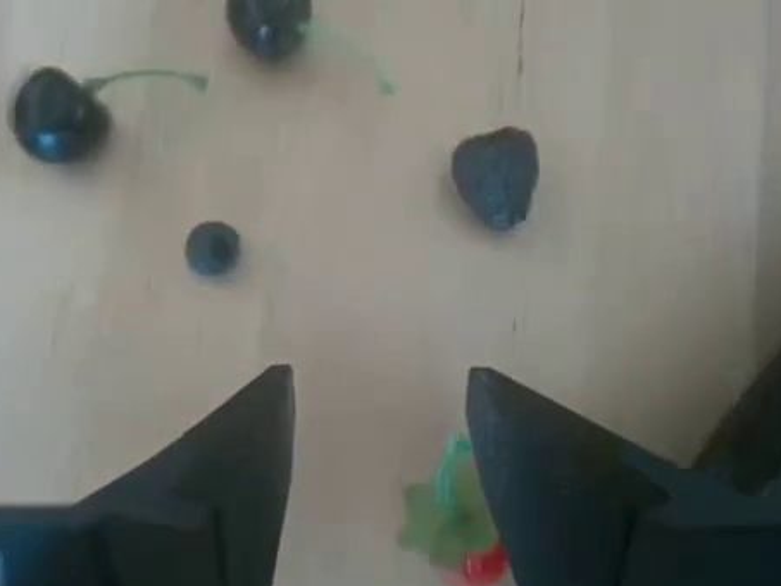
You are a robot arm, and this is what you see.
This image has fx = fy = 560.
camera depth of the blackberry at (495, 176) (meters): 0.150
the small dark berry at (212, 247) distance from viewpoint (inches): 6.1
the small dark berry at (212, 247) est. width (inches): 0.6
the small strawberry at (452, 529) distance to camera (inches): 5.9
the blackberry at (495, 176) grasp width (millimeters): 22
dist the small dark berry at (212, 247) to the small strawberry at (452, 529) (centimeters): 10.0
